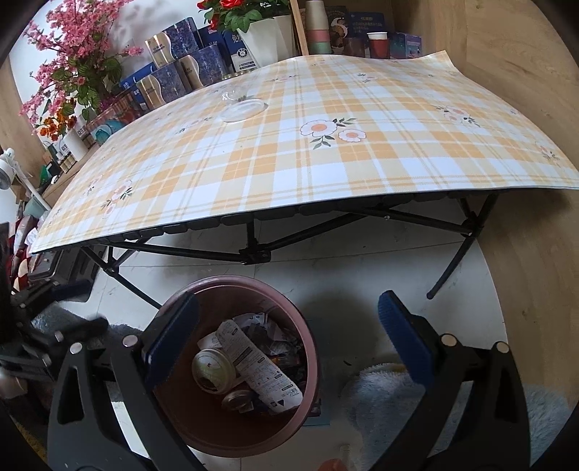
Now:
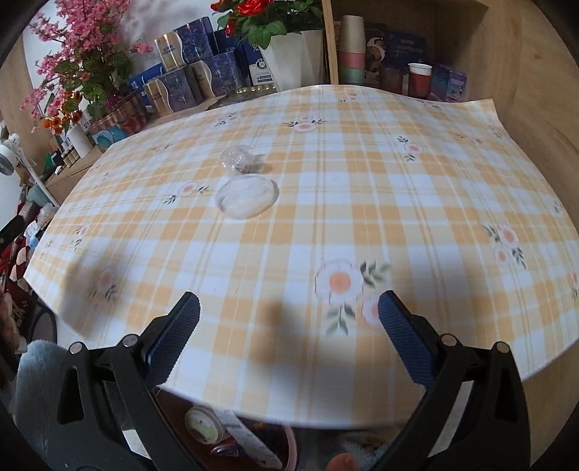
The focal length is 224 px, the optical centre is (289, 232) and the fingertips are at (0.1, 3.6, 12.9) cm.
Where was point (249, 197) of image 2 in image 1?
[246, 110]
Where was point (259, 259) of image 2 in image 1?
[257, 131]
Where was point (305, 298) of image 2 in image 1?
[294, 137]
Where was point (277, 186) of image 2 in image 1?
[266, 103]
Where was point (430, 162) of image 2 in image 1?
[384, 81]
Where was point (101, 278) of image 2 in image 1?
[117, 191]
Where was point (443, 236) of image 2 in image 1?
[395, 107]
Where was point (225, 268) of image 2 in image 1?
[231, 141]
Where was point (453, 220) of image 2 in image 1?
[404, 101]
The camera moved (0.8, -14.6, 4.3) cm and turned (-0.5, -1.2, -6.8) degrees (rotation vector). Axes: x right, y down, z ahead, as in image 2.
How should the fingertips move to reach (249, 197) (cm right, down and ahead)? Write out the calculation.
Match in image 1: (246, 110)
Lens distortion: too large to triangulate
Depth ≈ 24.1 cm
Right of the camera ≈ -4.4 cm
Down from the camera ≈ -3.9 cm
Offset = (right, down, depth) − fingertips = (-4.4, -3.9, 24.1) − (0.1, 3.6, 12.9) = (-4.5, -7.5, 11.2) cm
Between the fingers? no
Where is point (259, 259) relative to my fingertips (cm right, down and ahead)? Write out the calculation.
Match in image 1: (257, 131)
Lens distortion: too large to triangulate
Depth ≈ 19.3 cm
Right of the camera = (x − centre x) × depth / focal length = (259 − 289) × 19.3 / 224 = -2.6 cm
Down from the camera = (y − centre y) × depth / focal length = (259 − 232) × 19.3 / 224 = 2.3 cm
Offset = (right, down, depth) − fingertips = (-2.6, 2.3, 19.3) − (0.1, 3.6, 12.9) = (-2.7, -1.3, 6.4) cm
Between the fingers? no
